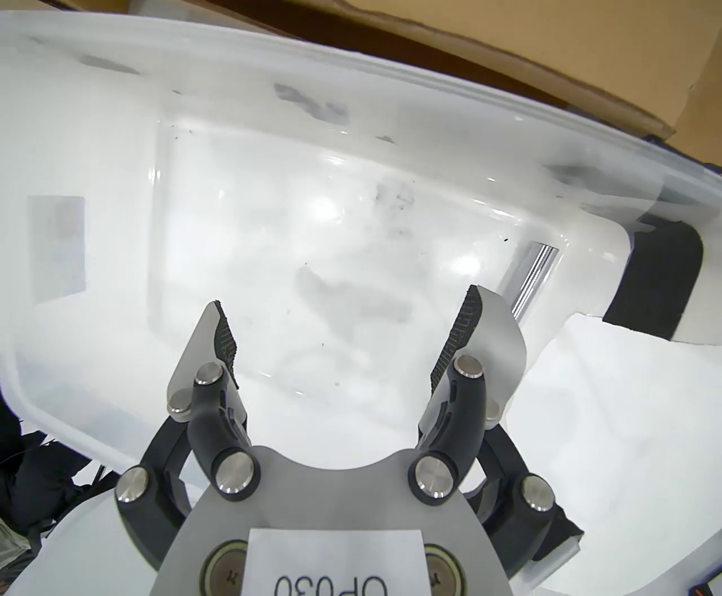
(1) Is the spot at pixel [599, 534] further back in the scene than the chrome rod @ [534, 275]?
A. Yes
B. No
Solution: A
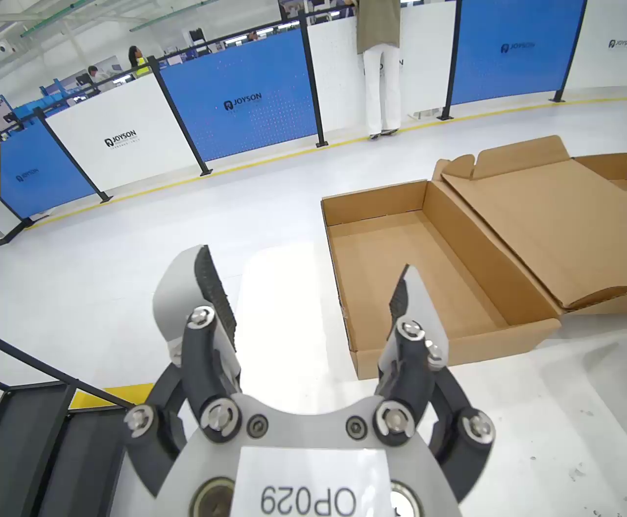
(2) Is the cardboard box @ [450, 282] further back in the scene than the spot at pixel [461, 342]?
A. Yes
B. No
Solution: A
